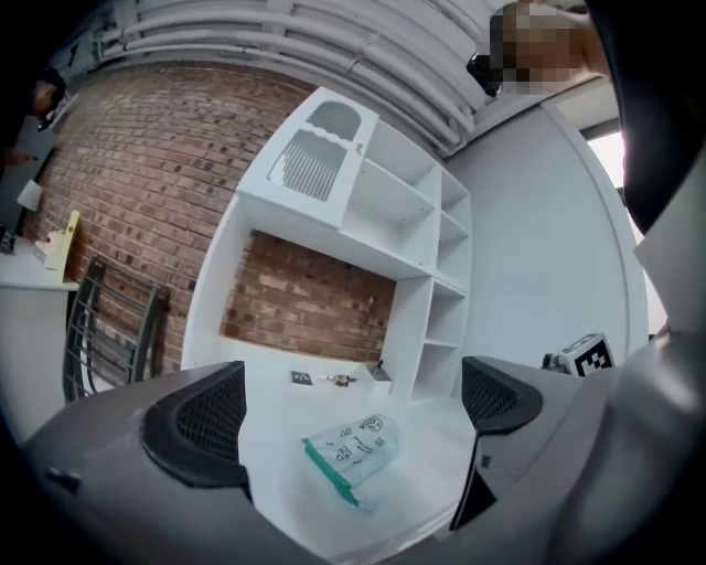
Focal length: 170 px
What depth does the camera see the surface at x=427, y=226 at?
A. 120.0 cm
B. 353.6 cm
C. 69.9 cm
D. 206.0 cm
C
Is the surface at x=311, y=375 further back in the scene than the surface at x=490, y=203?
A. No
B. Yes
A
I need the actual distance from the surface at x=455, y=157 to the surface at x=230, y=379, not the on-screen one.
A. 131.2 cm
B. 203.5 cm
B
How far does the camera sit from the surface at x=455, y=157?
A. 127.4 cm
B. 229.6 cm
A
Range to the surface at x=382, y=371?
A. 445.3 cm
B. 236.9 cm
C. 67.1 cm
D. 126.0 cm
C
